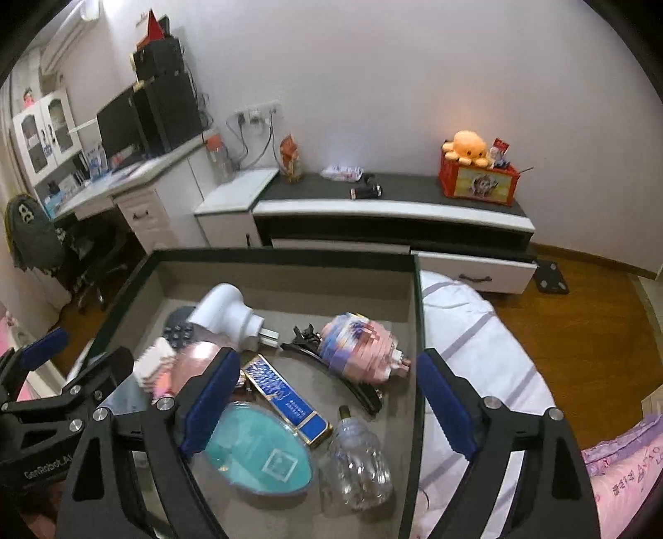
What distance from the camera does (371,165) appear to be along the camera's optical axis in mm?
1110

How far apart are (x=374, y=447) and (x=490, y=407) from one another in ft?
0.28

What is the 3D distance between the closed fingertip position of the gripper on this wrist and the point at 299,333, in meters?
0.08

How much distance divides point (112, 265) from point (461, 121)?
2433 mm

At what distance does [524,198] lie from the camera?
99.9 centimetres

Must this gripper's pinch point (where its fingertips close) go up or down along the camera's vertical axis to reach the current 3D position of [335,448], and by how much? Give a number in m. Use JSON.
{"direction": "down", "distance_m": 0.063}

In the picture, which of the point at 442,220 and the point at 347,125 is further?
the point at 347,125

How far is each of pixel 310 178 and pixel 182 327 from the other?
1072 millimetres

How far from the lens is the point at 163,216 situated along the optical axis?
0.87 meters

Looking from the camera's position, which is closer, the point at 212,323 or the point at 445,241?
the point at 212,323

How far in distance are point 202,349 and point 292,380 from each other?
0.07 metres

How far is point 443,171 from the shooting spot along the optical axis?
37.93 inches

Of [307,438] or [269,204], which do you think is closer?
[307,438]

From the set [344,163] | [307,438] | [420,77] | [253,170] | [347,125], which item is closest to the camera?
[307,438]

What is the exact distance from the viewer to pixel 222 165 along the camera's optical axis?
3.610ft

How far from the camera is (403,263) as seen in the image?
0.20 metres

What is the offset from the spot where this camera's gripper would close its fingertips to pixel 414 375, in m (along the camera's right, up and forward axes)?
(0.054, -0.021, 0.018)

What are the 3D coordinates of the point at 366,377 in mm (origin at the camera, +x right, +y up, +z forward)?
(26, -60, 158)

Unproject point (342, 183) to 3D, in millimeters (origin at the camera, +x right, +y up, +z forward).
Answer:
(71, 439, 1059)

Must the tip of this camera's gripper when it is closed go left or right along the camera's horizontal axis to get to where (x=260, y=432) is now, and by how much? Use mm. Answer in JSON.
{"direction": "left", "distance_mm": 41}

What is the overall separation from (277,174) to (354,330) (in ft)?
3.99

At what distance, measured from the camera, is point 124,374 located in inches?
3.86

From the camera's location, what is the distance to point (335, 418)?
0.16 m

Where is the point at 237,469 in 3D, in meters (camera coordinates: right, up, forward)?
(-0.052, -0.108, 0.114)

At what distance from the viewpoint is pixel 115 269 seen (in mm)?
1455

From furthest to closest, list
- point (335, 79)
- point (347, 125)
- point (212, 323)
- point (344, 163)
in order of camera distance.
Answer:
point (344, 163)
point (347, 125)
point (335, 79)
point (212, 323)

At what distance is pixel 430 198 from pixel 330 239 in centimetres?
43.9
